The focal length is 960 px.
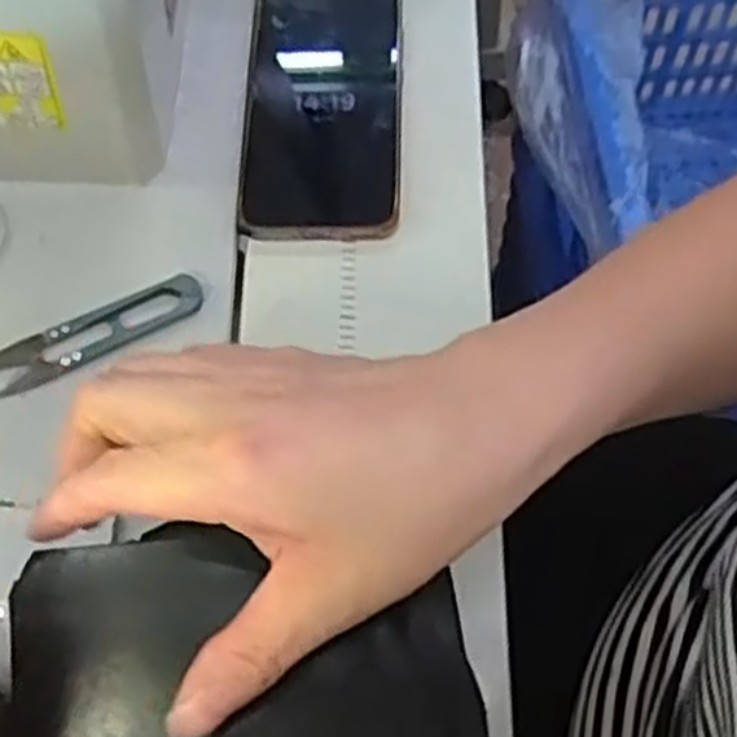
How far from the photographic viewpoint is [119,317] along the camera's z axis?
42.2cm

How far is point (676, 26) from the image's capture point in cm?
92.5

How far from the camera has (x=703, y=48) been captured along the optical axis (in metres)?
0.96

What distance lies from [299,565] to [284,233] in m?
0.21

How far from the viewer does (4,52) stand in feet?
1.21

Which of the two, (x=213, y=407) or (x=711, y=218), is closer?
(x=213, y=407)

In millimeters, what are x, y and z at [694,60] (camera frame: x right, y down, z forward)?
(329, -314, 973)

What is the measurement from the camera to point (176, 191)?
18.06 inches

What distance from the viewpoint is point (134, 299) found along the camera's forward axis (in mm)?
424

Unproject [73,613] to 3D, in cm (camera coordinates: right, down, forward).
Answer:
(-9.5, 7.7, 30.9)

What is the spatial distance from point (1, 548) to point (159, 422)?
13.6 cm

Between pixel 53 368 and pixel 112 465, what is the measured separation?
146 millimetres

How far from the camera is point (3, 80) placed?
383 mm

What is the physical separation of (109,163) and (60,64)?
6.7 centimetres

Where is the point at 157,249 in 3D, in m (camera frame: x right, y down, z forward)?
(-0.100, -0.057, 0.445)

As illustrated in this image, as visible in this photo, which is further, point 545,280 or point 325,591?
point 545,280

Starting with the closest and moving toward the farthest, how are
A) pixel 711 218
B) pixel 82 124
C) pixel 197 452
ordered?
pixel 197 452
pixel 711 218
pixel 82 124

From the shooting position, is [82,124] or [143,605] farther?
[82,124]

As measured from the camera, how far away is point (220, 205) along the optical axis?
453 mm

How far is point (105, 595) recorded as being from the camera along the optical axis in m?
0.31

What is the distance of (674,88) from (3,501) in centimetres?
85.5

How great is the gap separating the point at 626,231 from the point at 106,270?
1.167 ft

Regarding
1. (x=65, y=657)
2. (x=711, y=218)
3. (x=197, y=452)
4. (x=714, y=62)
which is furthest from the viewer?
(x=714, y=62)
